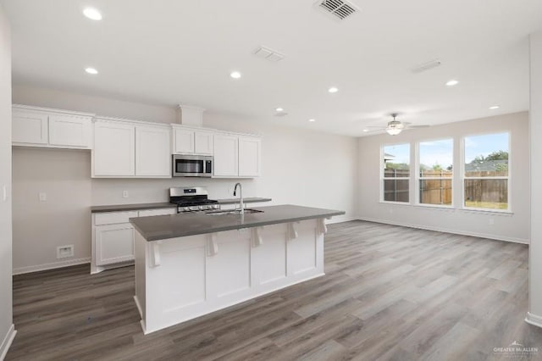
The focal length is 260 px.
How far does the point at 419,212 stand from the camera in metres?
7.01

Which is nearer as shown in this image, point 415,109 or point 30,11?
point 30,11

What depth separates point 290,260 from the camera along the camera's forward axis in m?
3.30

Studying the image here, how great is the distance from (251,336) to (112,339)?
1.20m

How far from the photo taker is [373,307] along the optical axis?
2.77m

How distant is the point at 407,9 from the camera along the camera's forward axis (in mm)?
2104

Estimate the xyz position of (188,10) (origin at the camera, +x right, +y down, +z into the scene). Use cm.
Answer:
(-69, -141, 213)

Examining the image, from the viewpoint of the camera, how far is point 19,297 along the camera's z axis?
297 cm

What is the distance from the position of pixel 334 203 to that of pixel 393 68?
5.18 metres

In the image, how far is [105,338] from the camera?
2.22 m

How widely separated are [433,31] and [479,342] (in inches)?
110

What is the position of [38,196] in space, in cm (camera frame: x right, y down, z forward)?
(-351, 24, 388)

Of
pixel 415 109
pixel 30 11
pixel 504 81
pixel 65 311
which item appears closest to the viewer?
pixel 30 11

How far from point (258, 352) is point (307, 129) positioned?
5.91 meters

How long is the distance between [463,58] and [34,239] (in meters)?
6.25

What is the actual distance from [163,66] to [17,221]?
316 cm

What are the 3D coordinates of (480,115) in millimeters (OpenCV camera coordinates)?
(4580, -1416, 5605)

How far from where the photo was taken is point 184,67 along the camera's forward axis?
3180 millimetres

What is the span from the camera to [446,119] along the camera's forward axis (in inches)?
234

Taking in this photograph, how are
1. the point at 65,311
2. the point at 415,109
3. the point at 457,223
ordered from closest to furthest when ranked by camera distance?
1. the point at 65,311
2. the point at 415,109
3. the point at 457,223

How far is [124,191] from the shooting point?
4.50 metres

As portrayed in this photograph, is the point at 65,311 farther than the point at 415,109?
No

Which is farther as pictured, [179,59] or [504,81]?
[504,81]
